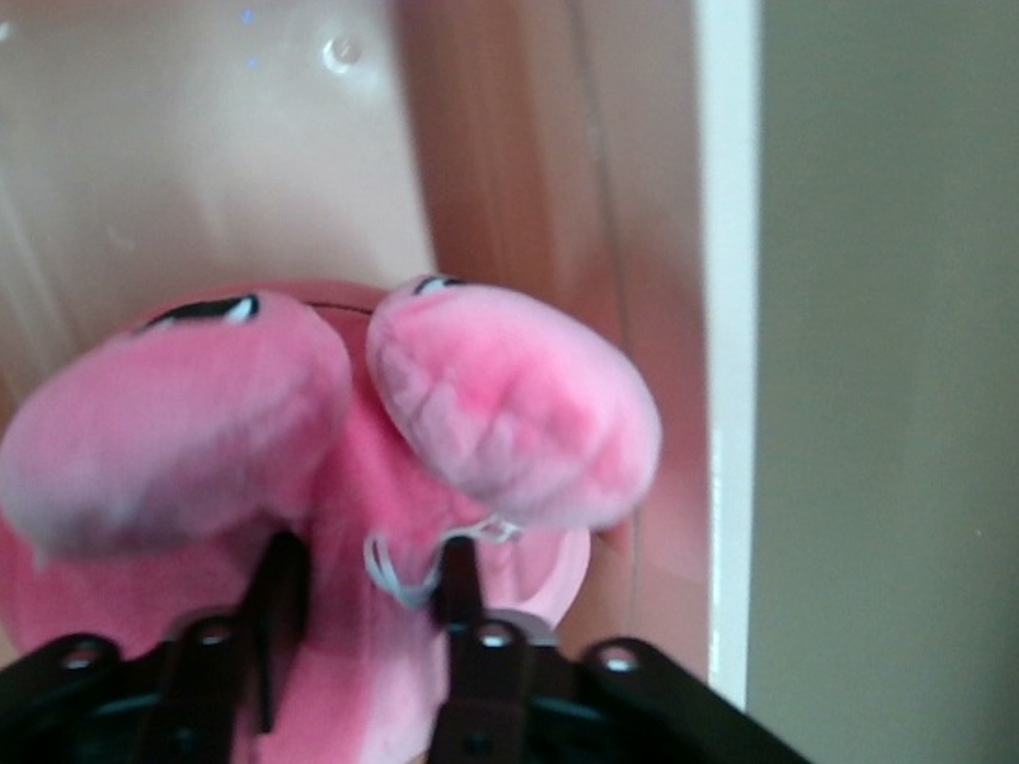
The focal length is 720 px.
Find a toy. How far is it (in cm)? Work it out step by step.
Position in the image: (367, 420)
Edges: (62, 372), (565, 610)
Span in pixels = sqrt((565 - 62)^2 + (610 - 372)^2) = 556 px
Physical span: about 12.9 cm
Distance = focal length * physical span / span in pixels = 720 * 12.9 / 556 = 16.7 cm
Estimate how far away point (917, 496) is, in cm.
39.7
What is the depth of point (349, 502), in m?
0.15
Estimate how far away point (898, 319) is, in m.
0.34
